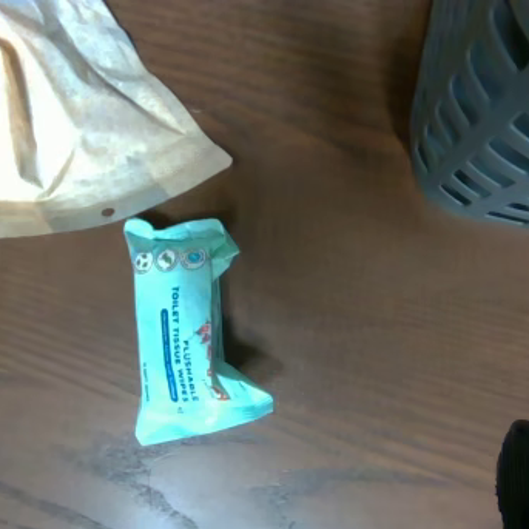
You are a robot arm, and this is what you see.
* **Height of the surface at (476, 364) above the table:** 0 cm.
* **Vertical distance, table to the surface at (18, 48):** 5 cm.
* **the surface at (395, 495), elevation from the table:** 0 cm.
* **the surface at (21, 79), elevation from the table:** 5 cm.
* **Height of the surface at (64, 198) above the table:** 4 cm.
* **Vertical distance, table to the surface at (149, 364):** 4 cm.
